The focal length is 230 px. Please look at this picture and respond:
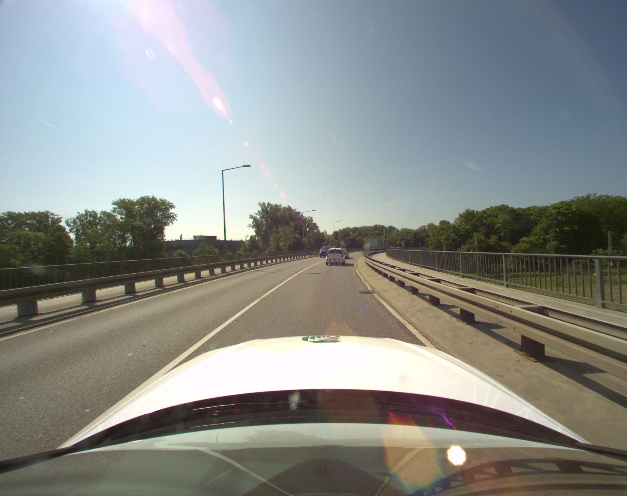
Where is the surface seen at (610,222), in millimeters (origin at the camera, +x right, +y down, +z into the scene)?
(99513, -8075, 79701)

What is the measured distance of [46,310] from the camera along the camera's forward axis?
568 cm

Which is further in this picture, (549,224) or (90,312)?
(549,224)

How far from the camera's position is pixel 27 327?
14.9 feet

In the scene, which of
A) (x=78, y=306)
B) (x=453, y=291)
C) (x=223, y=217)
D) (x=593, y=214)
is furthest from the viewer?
(x=593, y=214)

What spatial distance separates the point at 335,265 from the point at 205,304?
14.4m

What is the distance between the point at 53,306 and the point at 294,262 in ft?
62.4

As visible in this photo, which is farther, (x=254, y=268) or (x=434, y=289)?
(x=254, y=268)

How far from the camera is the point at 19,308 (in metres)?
6.02

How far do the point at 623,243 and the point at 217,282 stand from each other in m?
110

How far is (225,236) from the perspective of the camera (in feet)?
68.1

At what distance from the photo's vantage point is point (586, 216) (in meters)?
75.6

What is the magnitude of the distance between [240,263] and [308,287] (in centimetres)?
959

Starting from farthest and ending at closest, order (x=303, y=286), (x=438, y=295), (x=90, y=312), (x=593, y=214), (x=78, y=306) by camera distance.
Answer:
(x=593, y=214) → (x=303, y=286) → (x=78, y=306) → (x=90, y=312) → (x=438, y=295)

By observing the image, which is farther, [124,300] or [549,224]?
[549,224]

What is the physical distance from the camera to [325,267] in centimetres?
1762

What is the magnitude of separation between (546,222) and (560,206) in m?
7.83

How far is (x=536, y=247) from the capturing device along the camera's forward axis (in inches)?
3053

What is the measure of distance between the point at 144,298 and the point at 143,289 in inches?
64.5

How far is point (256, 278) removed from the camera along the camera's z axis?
38.7ft

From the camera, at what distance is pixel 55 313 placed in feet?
17.8

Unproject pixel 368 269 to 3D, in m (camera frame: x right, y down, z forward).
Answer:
(3.11, 1.42, 14.55)

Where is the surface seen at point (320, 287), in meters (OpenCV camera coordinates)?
(0.11, 1.52, 8.84)
